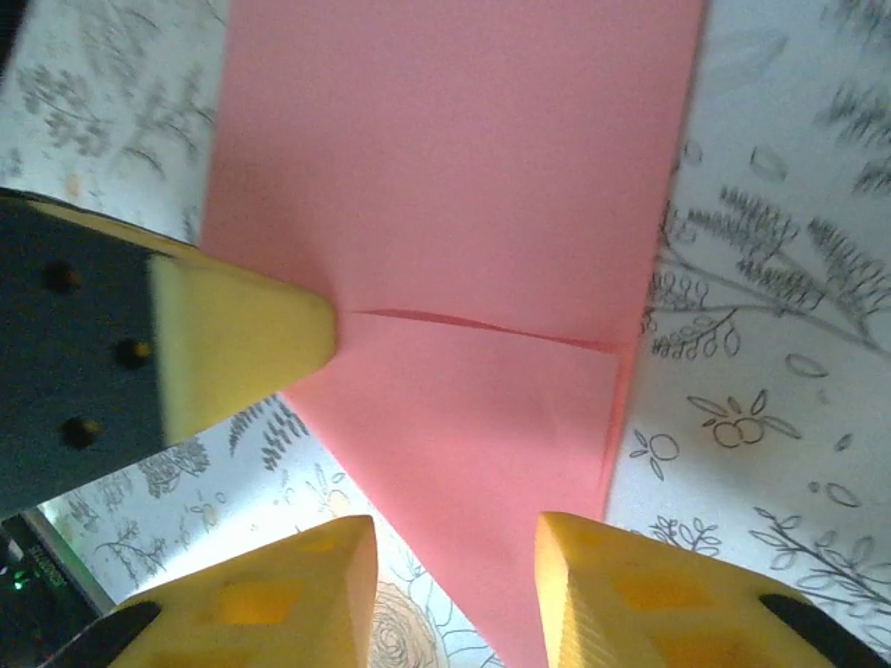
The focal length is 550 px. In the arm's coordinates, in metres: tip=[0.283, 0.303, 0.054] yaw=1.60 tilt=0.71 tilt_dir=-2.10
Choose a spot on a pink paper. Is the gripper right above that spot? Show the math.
Pink paper: at (496, 444)
Going straight down, the gripper lands at: (558, 473)
Gap right in the picture ~ -0.016 m
Gap up in the picture ~ 0.004 m
Picture right, in the arm's axes = (cos(yaw), sin(yaw)) = (cos(1.60), sin(1.60)) = (-0.029, 1.000)
Picture up, in the arm's axes = (-sin(yaw), cos(yaw)) = (-1.000, -0.029)
Move = gap right * picture right + gap up * picture up = -0.016 * (-0.029, 1.000) + 0.004 * (-1.000, -0.029) = (-0.004, -0.016) m
New position = tip + move = (0.283, 0.303) + (-0.004, -0.016) = (0.279, 0.287) m
Distance to move = sqrt((-0.004)**2 + (-0.016)**2) = 0.016 m
Lined up (within 0.02 m)? 0.016 < 0.02, so yes
